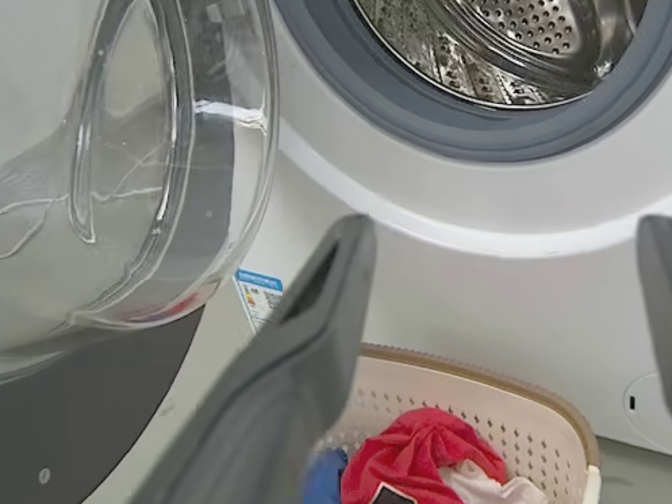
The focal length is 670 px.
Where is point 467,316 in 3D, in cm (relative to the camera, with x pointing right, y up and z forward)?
(11.9, -6.0, 61.4)

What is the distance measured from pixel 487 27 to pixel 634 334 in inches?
18.62

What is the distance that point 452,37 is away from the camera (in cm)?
82.6

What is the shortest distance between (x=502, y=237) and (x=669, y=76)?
0.199 m

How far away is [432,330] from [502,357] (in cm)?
7.3

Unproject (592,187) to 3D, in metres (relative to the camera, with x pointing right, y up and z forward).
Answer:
(0.191, 0.048, 0.477)

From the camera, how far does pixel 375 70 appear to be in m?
0.569

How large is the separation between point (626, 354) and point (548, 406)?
3.28 inches

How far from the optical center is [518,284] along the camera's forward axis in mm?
554

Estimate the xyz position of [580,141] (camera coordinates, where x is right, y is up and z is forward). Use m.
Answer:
(0.175, 0.081, 0.461)

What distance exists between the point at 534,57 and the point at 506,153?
37.7 centimetres

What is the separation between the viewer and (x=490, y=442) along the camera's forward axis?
0.592 metres

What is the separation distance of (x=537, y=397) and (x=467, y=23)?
1.667 feet

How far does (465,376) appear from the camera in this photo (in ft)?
1.880

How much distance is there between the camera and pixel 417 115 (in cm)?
54.3

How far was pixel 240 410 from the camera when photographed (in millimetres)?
81

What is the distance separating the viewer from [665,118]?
41.6 cm

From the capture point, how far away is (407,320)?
663 millimetres
